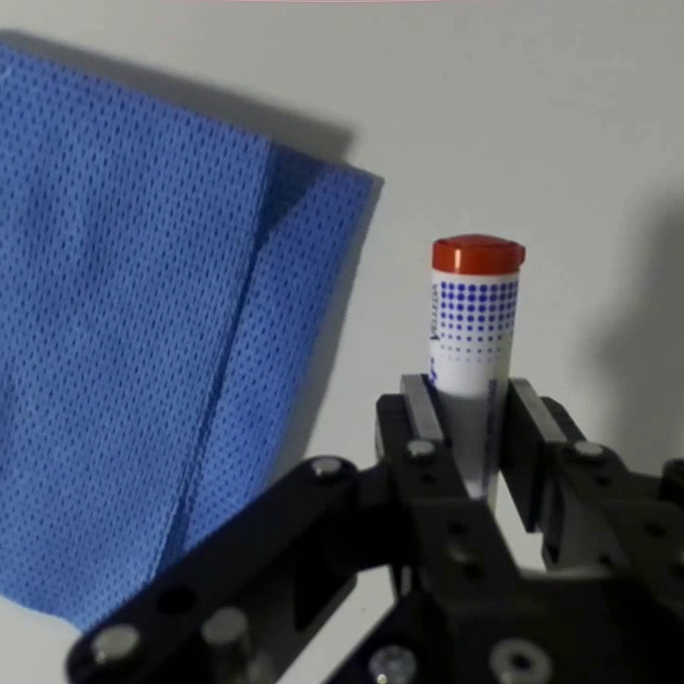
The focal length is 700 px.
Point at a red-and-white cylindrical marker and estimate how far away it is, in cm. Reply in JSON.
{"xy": [476, 259], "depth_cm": 15.2}
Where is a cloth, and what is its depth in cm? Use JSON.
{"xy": [134, 250], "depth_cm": 21.4}
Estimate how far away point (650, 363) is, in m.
0.22
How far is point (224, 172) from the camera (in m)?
0.20
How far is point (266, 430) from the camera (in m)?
0.22
